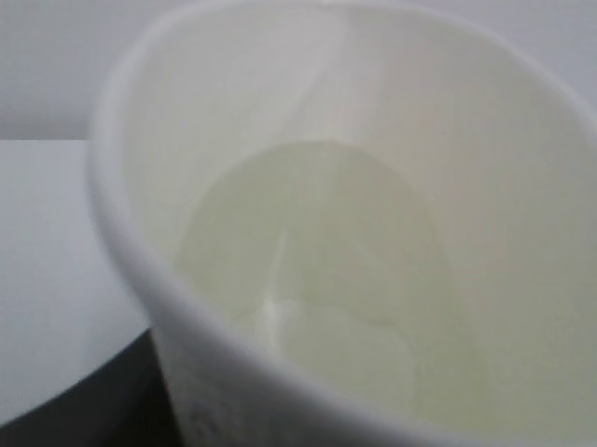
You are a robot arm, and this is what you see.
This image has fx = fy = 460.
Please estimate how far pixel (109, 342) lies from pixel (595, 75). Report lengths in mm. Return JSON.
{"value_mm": 359}
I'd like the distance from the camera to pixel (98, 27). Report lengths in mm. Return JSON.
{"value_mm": 235}
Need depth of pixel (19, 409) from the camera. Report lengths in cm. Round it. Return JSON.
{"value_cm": 14}
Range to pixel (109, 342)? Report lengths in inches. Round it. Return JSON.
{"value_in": 6}
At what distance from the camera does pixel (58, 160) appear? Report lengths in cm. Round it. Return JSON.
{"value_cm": 23}
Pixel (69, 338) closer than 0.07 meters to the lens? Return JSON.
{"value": false}
